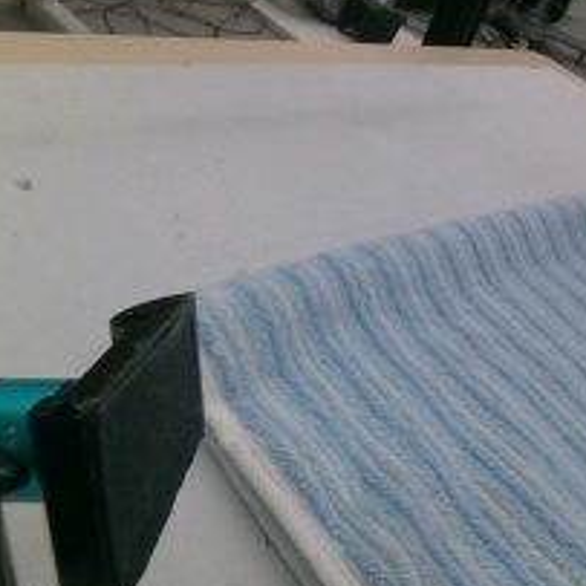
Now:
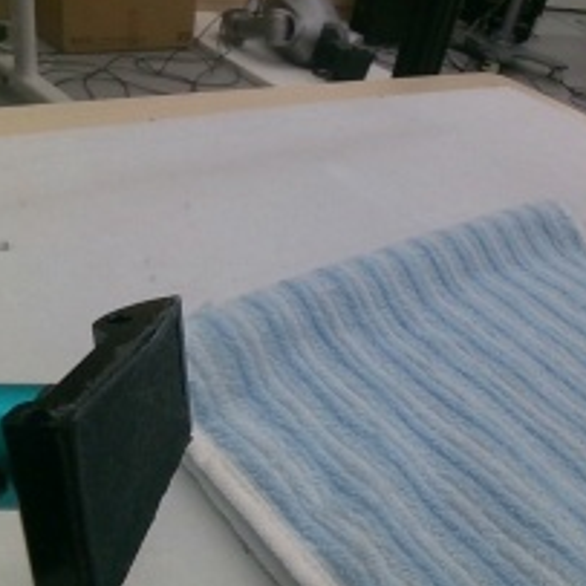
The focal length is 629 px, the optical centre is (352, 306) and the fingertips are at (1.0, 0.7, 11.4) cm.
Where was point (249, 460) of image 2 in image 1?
[278, 447]
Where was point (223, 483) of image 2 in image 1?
[249, 469]
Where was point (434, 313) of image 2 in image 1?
[473, 303]
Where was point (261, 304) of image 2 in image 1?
[298, 277]
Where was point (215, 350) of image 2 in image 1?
[247, 323]
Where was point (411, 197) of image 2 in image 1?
[450, 176]
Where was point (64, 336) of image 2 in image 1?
[89, 289]
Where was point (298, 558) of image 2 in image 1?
[326, 560]
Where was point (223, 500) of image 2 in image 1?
[248, 488]
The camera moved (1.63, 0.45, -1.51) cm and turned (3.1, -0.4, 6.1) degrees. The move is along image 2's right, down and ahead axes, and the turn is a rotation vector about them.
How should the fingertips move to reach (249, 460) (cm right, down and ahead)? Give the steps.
In image 1: (278, 447)
Lens distortion: small
Corrected for the turn = (278, 447) rotated by (-3.1, 0.4, -6.1) degrees = (299, 490)
Disparity in x = 299 - 249 = 50 px
Pixels from centre = 299 - 352 = -53 px
Depth = (focal length * move right - pixels from centre * move ahead) / disparity = (629 * 1.63 - (-53) * (-1.51)) / 50 = (1025.27 - 80.03) / 50 = 945.24 / 50 = 18.9 cm
Right of the camera = (x - centre x) * depth / focal length = (249 - 352) * 18.9 / 629 = -3.1 cm
Down from the camera = (y - centre y) * depth / focal length = (460 - 306) * 18.9 / 629 = 4.6 cm
From the fingertips = (right, down, depth) - fingertips = (-3.1, 4.6, 18.9) - (1.0, 0.7, 11.4) = (-4.1, 3.9, 7.5) cm
Between the fingers? no
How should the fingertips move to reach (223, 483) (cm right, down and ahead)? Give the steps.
In image 1: (249, 469)
Lens distortion: small
Corrected for the turn = (249, 469) rotated by (-3.1, 0.4, -6.1) degrees = (272, 516)
Disparity in x = 272 - 223 = 49 px
Pixels from centre = 272 - 352 = -80 px
Depth = (focal length * move right - pixels from centre * move ahead) / disparity = (629 * 1.63 - (-80) * (-1.51)) / 49 = (1025.27 - 120.8) / 49 = 904.47 / 49 = 18.5 cm
Right of the camera = (x - centre x) * depth / focal length = (223 - 352) * 18.5 / 629 = -3.8 cm
Down from the camera = (y - centre y) * depth / focal length = (483 - 306) * 18.5 / 629 = 5.2 cm
From the fingertips = (right, down, depth) - fingertips = (-3.8, 5.2, 18.5) - (1.0, 0.7, 11.4) = (-4.8, 4.5, 7.1) cm
Between the fingers? no
